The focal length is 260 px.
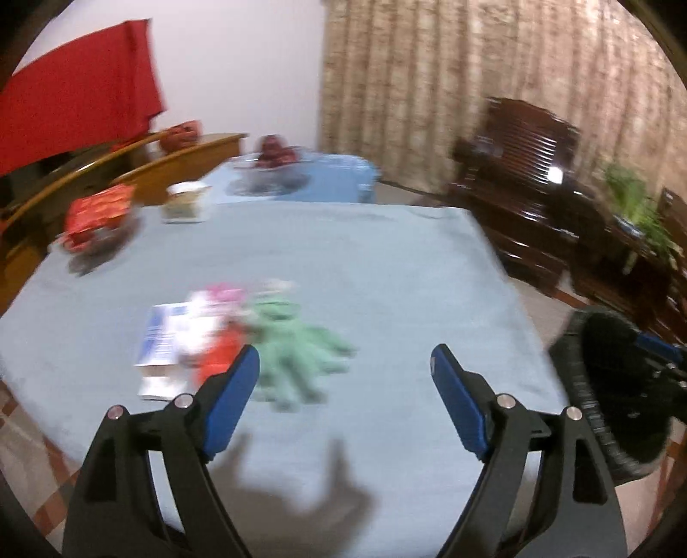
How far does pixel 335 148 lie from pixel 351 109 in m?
0.443

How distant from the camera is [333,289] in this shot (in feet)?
1.237

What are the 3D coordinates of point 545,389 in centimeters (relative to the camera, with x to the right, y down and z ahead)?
(24.2, 13.1, 23.2)

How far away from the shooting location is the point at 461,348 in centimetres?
29.7

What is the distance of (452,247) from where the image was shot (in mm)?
465

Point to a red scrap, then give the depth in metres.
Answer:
(221, 352), 0.240 metres

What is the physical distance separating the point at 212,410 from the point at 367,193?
108.4 cm

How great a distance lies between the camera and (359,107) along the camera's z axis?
2026 mm

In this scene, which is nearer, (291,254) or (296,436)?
(296,436)

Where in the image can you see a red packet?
(99, 210)

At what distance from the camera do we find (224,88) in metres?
1.353

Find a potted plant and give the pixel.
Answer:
(636, 206)

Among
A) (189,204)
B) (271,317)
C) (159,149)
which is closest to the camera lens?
(271,317)

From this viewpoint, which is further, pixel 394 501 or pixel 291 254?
pixel 291 254

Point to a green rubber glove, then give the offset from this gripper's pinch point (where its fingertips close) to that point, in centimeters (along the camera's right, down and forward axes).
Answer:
(296, 348), offset (-4.8, 3.1, 12.4)

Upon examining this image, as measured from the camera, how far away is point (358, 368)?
0.911 ft

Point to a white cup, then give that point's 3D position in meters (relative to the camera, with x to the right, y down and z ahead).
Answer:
(185, 202), at (-0.368, -0.182, 0.506)

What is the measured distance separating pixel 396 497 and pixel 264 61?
241.1 cm

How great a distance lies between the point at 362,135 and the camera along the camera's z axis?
2.178 metres

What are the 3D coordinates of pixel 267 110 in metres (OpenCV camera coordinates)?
(-0.639, -1.403, 1.768)

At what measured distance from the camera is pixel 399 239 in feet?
1.573

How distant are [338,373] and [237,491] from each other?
0.164 meters

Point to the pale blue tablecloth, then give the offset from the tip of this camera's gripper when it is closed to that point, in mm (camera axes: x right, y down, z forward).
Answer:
(387, 275), offset (64, -45, 272)
